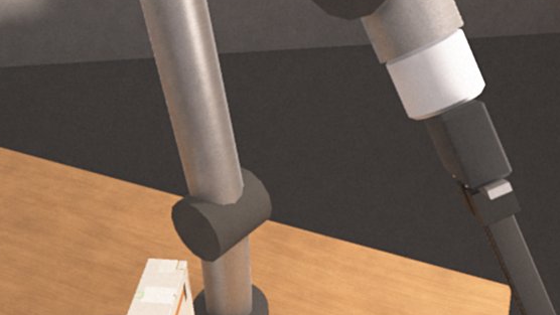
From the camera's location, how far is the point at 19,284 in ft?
2.568

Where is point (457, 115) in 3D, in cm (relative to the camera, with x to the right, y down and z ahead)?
(10.9, -2.6, 34.8)

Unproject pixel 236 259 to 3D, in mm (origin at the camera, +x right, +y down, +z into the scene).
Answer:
(-49, 114, 625)

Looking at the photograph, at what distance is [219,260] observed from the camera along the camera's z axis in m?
0.620

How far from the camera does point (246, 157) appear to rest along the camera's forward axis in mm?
2605

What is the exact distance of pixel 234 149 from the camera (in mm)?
576

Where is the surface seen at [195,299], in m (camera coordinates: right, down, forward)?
(-0.108, 0.183, 0.717)

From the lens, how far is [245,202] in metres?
0.595

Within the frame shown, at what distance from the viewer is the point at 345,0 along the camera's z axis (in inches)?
13.94

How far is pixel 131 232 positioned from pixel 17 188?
0.809 ft

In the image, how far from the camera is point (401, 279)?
79.1 centimetres

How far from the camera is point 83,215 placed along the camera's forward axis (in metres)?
0.903

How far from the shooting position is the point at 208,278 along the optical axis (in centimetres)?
64.6
